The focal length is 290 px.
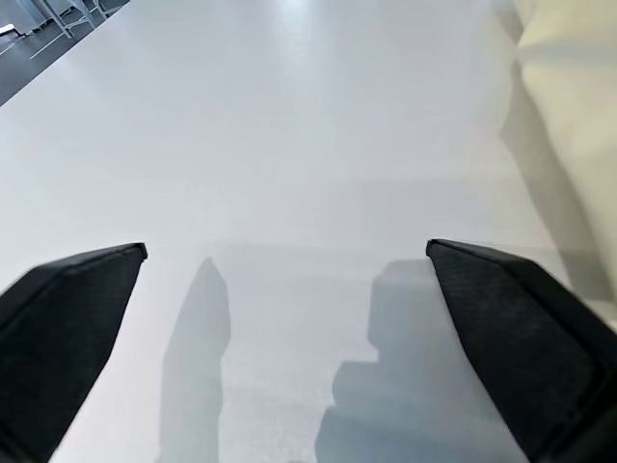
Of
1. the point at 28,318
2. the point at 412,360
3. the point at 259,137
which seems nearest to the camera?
the point at 28,318

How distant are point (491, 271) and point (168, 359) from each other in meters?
0.109

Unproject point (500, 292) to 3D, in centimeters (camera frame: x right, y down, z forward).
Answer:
(4.3, 1.1, 6.5)

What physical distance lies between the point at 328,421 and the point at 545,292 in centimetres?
6.7

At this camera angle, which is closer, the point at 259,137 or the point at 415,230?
the point at 415,230

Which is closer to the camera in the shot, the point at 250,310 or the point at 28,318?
the point at 28,318

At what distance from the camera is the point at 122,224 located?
0.162m

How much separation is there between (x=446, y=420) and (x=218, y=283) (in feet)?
0.304

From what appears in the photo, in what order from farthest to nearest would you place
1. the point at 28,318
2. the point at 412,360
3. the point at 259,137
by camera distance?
the point at 259,137 > the point at 412,360 > the point at 28,318

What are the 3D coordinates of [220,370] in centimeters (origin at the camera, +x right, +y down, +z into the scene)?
(-3.0, 4.5, 10.3)

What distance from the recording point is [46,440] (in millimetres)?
58

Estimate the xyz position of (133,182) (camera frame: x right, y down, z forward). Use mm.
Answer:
(-108, -38, 184)

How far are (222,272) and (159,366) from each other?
0.041 metres

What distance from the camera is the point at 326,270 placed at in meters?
0.114

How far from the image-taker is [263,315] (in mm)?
110

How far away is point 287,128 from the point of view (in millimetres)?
171

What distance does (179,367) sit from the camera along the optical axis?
0.349 ft

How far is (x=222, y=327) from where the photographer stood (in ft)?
0.367

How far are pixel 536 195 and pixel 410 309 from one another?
0.222 ft

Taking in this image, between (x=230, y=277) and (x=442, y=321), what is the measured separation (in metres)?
0.082

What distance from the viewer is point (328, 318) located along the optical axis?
0.343 ft

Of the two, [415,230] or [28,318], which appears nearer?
[28,318]

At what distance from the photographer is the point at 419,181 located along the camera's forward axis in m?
0.127
